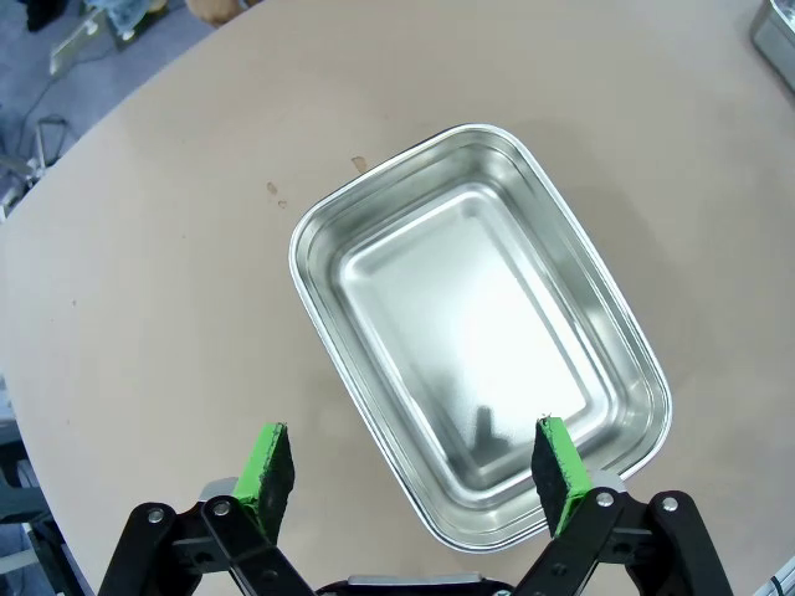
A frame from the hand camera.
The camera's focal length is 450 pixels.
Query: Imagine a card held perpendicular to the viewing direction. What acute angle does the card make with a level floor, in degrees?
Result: 11 deg.
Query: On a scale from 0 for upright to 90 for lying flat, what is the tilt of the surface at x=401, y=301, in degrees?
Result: 90 deg.
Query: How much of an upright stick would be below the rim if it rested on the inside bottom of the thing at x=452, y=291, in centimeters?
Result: 5.1 cm.
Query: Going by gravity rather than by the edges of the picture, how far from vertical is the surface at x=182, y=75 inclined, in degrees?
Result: 90 deg.
